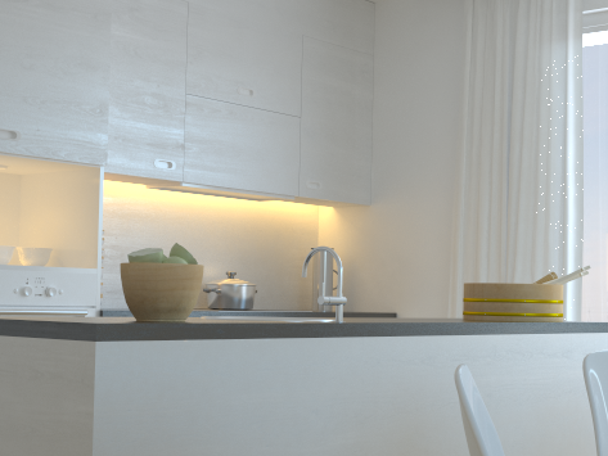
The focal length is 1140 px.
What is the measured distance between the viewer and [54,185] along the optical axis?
197 inches

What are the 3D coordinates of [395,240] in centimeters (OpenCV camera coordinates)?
(51, 7, 627)

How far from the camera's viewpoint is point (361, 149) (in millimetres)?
6360

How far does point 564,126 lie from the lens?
556 centimetres

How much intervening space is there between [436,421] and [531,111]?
2.63m

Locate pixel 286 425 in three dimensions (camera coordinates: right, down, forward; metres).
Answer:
(-0.05, 0.51, 2.93)

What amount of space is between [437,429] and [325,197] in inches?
111

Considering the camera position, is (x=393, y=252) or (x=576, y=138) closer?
(x=576, y=138)

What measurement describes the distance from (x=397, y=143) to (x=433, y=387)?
9.99 feet

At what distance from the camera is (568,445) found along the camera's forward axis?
158 inches

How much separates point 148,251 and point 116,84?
2.42 metres

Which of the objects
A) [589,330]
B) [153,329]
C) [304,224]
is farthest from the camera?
[304,224]

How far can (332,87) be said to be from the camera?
6182 millimetres

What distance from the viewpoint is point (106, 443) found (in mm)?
2501

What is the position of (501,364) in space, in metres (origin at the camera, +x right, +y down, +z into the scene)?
(0.65, 0.45, 3.70)

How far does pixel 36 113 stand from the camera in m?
4.54

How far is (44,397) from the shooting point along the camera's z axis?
2.60m

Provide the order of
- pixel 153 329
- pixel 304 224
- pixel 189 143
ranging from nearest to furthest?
pixel 153 329, pixel 189 143, pixel 304 224

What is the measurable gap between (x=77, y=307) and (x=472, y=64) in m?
2.49

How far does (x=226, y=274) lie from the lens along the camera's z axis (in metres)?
5.88

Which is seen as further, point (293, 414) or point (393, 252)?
point (393, 252)

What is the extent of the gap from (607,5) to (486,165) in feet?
3.22

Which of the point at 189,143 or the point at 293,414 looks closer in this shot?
the point at 293,414
